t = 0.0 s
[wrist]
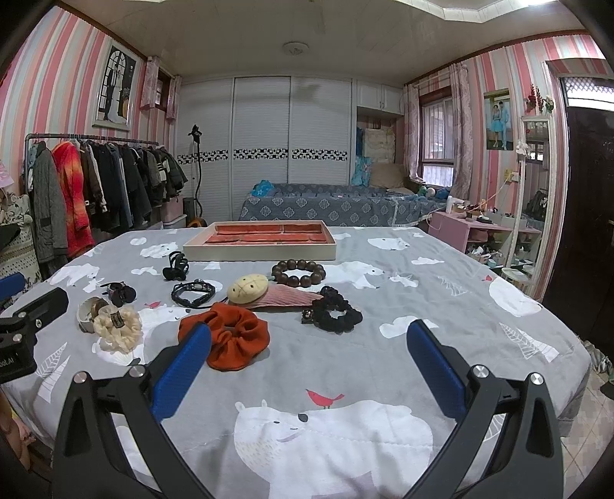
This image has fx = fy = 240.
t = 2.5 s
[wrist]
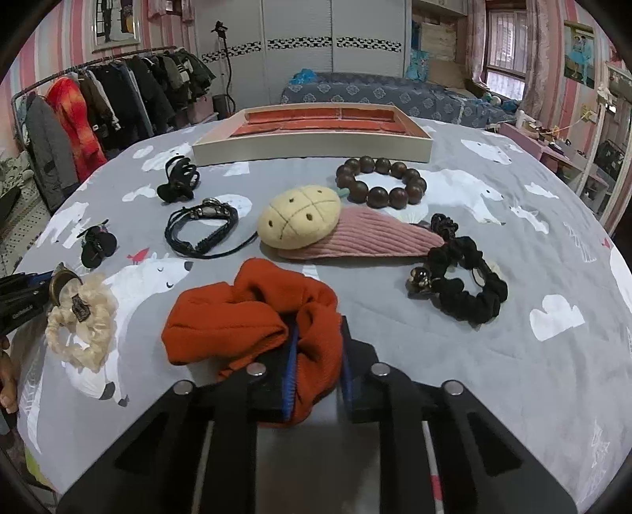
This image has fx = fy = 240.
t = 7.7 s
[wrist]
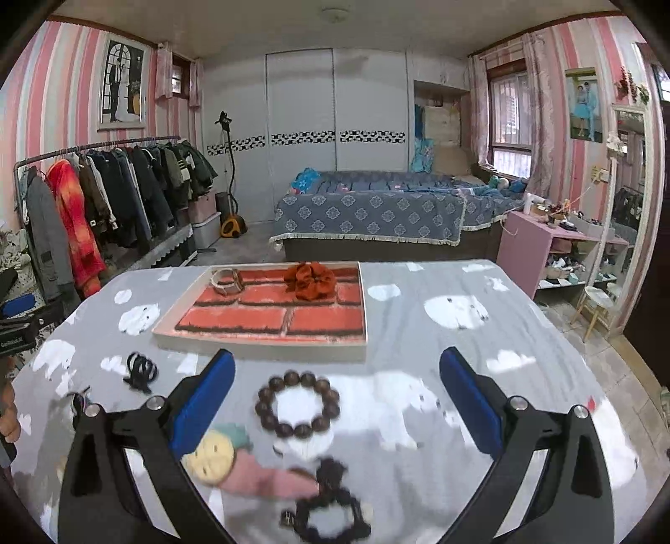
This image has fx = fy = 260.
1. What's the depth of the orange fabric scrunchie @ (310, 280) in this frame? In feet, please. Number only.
1.5
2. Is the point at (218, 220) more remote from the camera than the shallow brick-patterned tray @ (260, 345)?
yep
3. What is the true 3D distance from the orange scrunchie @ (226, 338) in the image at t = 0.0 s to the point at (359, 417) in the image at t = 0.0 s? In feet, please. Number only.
0.5
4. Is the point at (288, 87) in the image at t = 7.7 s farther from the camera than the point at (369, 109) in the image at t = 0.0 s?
nope
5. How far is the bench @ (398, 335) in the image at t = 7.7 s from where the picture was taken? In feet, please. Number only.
1.2
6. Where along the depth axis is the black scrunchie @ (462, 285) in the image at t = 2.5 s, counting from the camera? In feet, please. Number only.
0.4
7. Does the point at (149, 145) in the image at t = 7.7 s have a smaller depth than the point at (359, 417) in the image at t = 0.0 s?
nope
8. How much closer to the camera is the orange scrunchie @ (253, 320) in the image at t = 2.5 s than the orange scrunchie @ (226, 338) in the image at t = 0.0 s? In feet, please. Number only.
0.4
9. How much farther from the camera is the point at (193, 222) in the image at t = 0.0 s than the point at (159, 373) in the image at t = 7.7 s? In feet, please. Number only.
9.6
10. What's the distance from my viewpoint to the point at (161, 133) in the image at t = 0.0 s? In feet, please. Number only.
9.3
